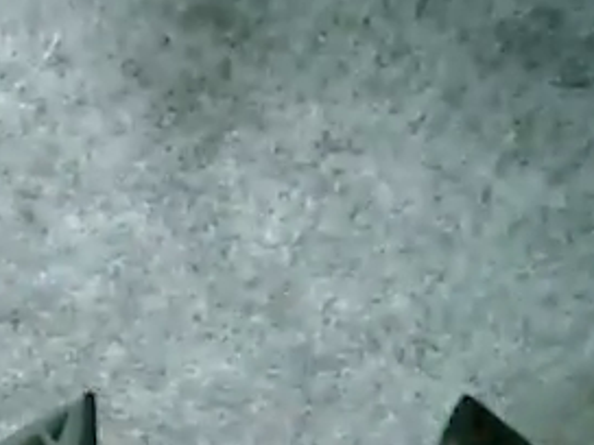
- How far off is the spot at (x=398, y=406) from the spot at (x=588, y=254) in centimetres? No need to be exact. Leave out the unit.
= 5
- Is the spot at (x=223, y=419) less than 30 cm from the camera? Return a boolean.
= True
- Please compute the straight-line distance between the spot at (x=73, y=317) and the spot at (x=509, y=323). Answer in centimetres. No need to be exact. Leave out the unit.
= 8
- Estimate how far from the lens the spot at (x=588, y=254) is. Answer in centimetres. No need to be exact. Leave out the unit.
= 19
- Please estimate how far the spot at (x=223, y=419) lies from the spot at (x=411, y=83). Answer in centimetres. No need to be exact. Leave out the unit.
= 7
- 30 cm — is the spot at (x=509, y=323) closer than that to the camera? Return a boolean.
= True
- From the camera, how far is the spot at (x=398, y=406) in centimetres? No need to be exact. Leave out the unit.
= 19
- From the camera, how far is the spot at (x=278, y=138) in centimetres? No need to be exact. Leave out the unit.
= 16
